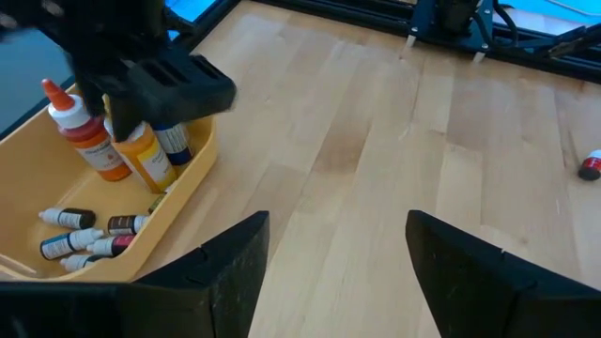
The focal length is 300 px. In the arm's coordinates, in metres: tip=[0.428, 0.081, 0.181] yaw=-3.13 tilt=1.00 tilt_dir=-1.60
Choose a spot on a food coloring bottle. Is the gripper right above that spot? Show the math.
Food coloring bottle: pixel (82, 130)
Where the gripper would land: (300, 325)
Gap right in the picture ≈ -0.194 m
Gap up in the picture ≈ 0.133 m
Picture right, in the arm's axes = (cos(yaw), sin(yaw)) = (cos(-3.13), sin(-3.13)) = (-1.000, -0.012)
Picture up, in the arm's axes = (-sin(yaw), cos(yaw)) = (0.012, -1.000)
Move = gap right × picture right + gap up × picture up = -0.194 × (-1.000, -0.012) + 0.133 × (0.012, -1.000) = (0.196, -0.131) m
Target = tip + move = (0.428, 0.081) + (0.196, -0.131) = (0.624, -0.050) m
Length of the move = √(0.196² + (-0.131)²) = 0.236 m
Lined up (within 0.02 m)? 0.236 ≥ 0.02, so no
